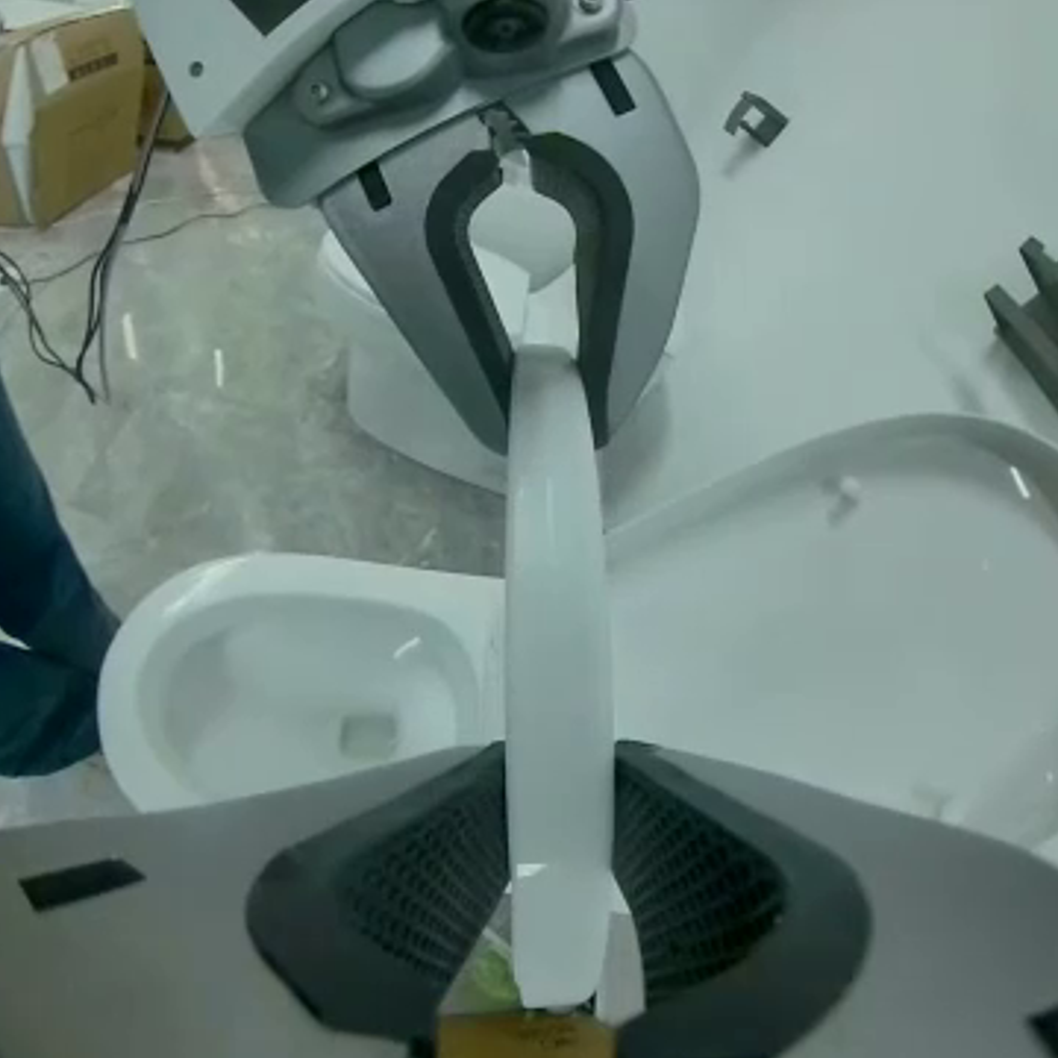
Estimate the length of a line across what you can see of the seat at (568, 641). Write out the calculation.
Actual size ≈ 2.4 cm
Opposite edges: (506, 644), (609, 640)
Size in the image = √((609 - 506)² + (644 - 640)²) = 103 px
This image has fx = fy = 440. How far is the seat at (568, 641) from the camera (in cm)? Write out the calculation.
Distance from the camera = focal length × actual size / size in the image = 440 × 2.4 / 103 = 10.3 cm
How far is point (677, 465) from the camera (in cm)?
94.2
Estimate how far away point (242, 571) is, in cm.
40.1
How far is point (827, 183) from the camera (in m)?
0.728
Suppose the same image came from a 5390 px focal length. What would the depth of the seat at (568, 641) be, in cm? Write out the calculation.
Distance from the camera = focal length × actual size / size in the image = 5390 × 2.4 / 103 = 125.6 cm
